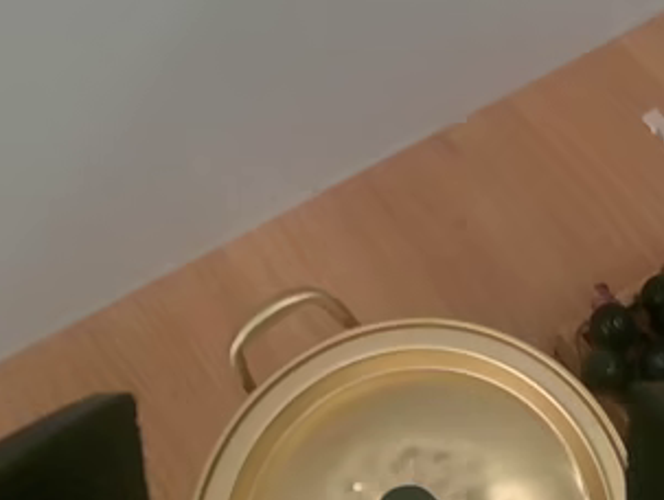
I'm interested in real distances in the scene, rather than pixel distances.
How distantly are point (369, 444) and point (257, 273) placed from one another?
0.509 ft

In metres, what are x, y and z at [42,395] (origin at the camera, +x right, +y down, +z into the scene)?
(-0.142, 0.073, 0.458)

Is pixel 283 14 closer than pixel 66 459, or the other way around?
pixel 66 459

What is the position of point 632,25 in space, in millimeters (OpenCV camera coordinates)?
(185, -140, 504)

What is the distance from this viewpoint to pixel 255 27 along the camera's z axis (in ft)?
1.209

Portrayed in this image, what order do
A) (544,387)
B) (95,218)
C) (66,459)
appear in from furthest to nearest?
(95,218)
(544,387)
(66,459)

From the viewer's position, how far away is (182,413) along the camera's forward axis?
440mm

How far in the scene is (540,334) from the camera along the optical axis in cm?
42.4

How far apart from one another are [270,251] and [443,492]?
0.195 meters

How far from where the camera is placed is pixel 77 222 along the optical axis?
416mm

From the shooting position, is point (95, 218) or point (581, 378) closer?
point (581, 378)

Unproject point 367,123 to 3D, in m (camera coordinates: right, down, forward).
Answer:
(0.019, -0.067, 0.458)

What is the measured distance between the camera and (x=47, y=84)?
1.131 ft

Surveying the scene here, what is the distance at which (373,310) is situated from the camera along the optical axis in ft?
1.467

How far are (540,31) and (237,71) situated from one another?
0.591ft

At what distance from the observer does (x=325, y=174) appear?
1.569 feet

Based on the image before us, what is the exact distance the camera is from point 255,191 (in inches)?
18.14

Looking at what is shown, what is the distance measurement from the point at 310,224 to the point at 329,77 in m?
0.095

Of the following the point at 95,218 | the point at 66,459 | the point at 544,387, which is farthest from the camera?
the point at 95,218

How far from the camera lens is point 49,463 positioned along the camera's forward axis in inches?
4.03

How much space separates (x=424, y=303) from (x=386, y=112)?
10.4 cm

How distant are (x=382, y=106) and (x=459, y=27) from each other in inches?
2.28

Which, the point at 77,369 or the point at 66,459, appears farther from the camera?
the point at 77,369
